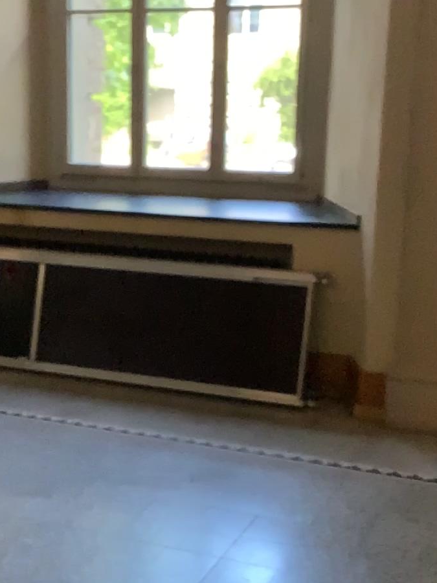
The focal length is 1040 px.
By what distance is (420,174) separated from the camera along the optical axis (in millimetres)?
4696

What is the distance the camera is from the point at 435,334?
477 centimetres

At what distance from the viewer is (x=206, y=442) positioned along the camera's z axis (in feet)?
15.0

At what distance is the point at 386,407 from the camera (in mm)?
4912

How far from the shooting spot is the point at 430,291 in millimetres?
4735

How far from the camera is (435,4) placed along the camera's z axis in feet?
14.9

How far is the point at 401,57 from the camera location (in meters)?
4.71

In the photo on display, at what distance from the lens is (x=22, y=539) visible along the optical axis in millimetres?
3503

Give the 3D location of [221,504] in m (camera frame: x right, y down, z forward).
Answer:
(0.01, 0.79, 3.87)

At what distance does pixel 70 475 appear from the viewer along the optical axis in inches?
161
